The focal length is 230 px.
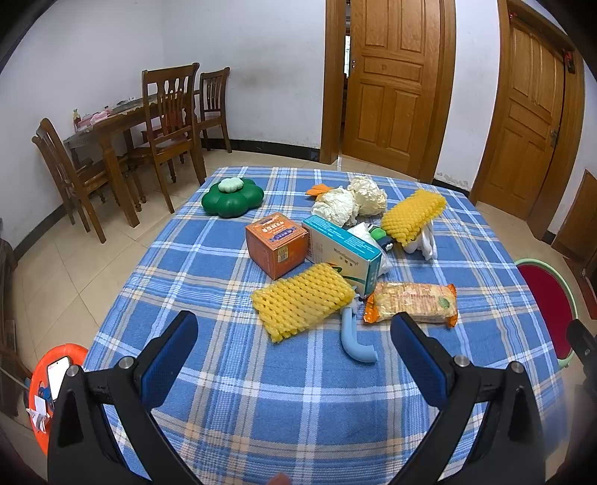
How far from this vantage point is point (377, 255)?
0.183 metres

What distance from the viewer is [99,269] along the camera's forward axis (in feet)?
3.153

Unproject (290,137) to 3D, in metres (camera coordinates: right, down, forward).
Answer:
(-0.051, -0.997, 1.926)

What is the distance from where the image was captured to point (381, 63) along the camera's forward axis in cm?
137.2

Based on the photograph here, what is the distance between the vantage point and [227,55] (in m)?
1.552

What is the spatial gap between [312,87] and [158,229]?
5.142 feet

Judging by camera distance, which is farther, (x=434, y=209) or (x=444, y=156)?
(x=444, y=156)

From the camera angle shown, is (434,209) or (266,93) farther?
(266,93)

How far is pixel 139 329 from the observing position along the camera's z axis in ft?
0.594

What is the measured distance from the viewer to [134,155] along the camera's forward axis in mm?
1149

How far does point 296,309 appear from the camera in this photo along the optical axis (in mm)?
193

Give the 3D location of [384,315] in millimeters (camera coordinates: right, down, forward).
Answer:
(79, 61, 189)

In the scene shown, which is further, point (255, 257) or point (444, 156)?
point (444, 156)

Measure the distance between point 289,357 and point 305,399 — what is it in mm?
39

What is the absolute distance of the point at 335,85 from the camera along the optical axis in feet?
4.874

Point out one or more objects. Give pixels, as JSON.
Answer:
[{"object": "yellow foam net", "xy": [302, 301]}]

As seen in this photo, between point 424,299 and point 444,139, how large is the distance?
172.5cm

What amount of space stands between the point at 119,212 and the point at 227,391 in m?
1.870
